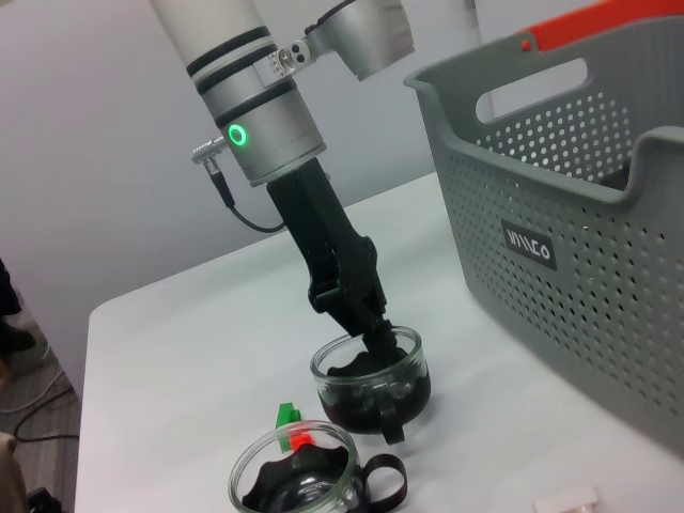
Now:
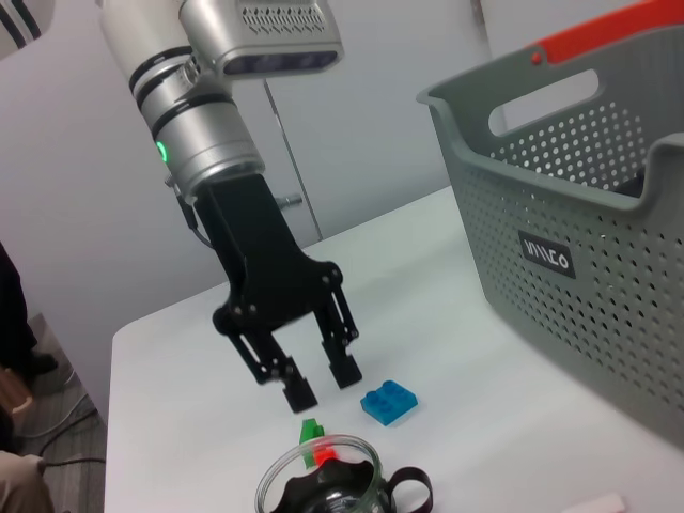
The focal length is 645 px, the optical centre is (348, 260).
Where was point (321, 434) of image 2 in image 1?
[297, 419]
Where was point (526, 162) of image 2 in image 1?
[511, 151]
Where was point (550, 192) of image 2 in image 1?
[535, 182]
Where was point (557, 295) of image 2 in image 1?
[538, 286]
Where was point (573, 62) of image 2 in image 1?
[562, 50]
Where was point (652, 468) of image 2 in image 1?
[626, 461]
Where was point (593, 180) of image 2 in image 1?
[578, 170]
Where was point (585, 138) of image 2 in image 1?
[571, 128]
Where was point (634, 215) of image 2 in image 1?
[618, 208]
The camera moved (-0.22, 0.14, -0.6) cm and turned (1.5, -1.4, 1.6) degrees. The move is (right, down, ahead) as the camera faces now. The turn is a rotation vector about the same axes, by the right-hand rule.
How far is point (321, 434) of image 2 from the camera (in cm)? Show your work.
Match in image 1: (297, 419)
Lens distortion: small
Without the rotation = (297, 419) rotated by (-1.5, 1.4, -1.6) degrees = (317, 438)
Disparity in x = 317 − 321 = -4 px, too small to triangulate
Depth by eye ≈ 49.2 cm
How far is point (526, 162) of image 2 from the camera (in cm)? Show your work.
Match in image 1: (511, 151)
Lens distortion: small
Without the rotation = (511, 151) rotated by (-1.5, 1.4, -1.6) degrees = (524, 163)
Disparity in x = 524 − 526 = -2 px, too small to triangulate
Depth by eye ≈ 59.1 cm
